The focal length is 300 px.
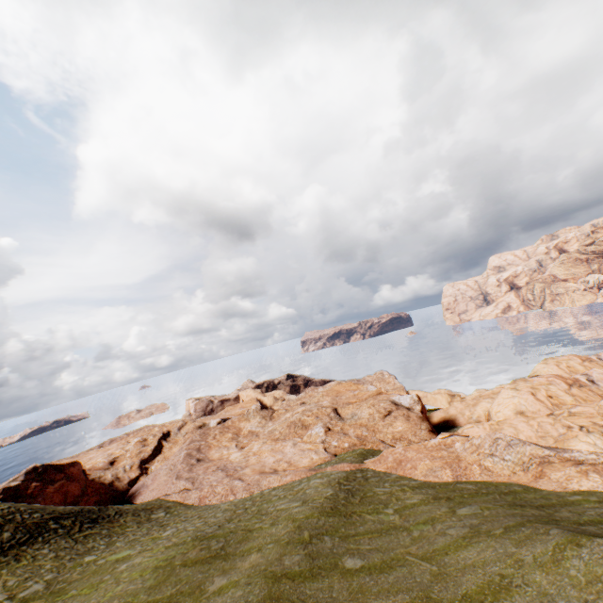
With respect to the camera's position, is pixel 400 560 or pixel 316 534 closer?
pixel 400 560

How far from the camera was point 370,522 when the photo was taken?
53.6ft

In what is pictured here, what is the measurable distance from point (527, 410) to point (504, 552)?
88.8 feet

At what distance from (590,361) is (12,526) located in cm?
7573

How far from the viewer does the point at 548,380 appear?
34406mm

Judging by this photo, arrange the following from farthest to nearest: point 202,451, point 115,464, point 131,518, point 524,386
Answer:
1. point 115,464
2. point 202,451
3. point 524,386
4. point 131,518

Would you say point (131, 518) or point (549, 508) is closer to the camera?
point (549, 508)

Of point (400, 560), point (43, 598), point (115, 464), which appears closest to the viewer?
point (400, 560)

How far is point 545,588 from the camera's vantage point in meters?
8.12

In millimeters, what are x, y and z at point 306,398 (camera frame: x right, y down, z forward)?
(1170, 21801, 68062)

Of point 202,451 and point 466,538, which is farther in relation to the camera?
point 202,451

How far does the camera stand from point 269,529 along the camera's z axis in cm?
1745

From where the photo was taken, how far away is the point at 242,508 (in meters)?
24.1

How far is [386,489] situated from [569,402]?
23.7m

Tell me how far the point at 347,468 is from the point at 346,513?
1095 centimetres

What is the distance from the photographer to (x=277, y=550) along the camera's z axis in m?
14.3

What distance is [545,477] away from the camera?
18.2 meters

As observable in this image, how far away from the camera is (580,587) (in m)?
7.56

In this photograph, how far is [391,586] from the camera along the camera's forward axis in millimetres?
10555

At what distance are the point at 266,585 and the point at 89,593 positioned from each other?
1063 centimetres

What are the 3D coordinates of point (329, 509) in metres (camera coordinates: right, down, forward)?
(1.73, 12.92, 18.75)

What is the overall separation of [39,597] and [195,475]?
22.1m

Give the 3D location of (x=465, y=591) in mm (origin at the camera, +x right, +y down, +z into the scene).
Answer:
(5057, 8911, 9273)
